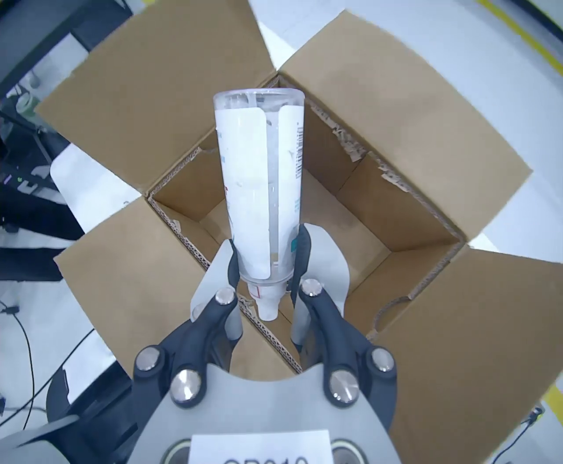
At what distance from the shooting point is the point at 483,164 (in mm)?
232

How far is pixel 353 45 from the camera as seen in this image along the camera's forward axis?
26.1 cm

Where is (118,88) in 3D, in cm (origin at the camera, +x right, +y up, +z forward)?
(-15.8, 14.3, 20.2)

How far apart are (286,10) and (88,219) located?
5.556ft

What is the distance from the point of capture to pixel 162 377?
2.52 inches

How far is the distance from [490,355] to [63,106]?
39.9 cm

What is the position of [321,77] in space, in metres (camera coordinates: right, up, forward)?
(0.058, 0.195, 0.263)

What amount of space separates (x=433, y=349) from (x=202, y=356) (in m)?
0.189

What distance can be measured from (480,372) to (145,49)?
38.9cm

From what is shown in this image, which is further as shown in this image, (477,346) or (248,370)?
(248,370)

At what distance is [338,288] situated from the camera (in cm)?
8.9

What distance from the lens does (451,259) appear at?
0.224 metres

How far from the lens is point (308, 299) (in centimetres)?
8.2

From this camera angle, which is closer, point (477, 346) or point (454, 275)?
point (477, 346)

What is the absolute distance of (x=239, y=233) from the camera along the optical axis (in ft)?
0.351

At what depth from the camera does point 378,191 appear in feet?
0.953

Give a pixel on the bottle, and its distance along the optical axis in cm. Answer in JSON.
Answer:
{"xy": [259, 184], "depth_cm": 9.1}

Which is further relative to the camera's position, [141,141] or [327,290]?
[141,141]
